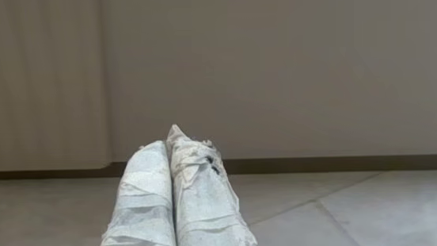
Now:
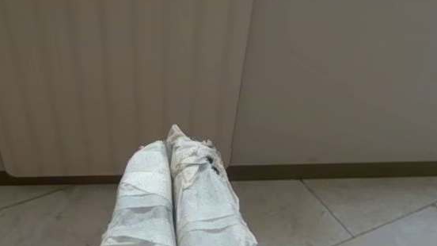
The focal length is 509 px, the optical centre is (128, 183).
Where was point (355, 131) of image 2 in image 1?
[230, 127]
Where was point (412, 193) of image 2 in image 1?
[295, 189]
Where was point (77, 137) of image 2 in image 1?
out of view
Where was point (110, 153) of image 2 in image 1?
out of view
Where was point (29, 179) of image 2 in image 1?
out of view
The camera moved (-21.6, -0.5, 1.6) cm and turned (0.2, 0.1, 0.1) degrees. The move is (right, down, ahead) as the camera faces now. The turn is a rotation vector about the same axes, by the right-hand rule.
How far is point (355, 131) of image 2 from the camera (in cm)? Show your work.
Same point in image 1: (230, 127)
Lens distortion: small
Corrected for the turn = (230, 127) rotated by (-0.2, -0.1, -0.1) degrees = (229, 129)
Parallax in x = 229 - 355 = -126 px
Pixels from centre = 229 - 128 = 101 px
Depth = (focal length × move right - pixels from centre × move ahead) / parallax = (509 × (-21.6) - 101 × 1.6) / (-126) = (-10994.4 - 161.6) / (-126) = -11156 / (-126) = 88.5 cm
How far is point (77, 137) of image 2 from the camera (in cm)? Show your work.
Same point in image 1: out of view, so can't triangulate
Depth ≈ 87.4 cm
